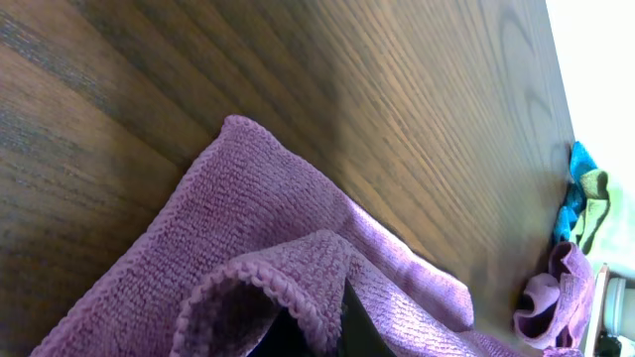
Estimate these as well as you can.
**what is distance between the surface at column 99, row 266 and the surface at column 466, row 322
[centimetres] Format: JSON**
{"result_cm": 25.4}

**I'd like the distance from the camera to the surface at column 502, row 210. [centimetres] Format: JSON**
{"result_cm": 31.5}

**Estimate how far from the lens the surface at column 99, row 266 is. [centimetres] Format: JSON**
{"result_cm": 9.0}

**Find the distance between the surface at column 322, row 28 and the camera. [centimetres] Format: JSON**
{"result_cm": 13.6}

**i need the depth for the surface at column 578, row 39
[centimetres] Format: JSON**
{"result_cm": 37.4}

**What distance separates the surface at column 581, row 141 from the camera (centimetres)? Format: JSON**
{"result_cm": 51.6}

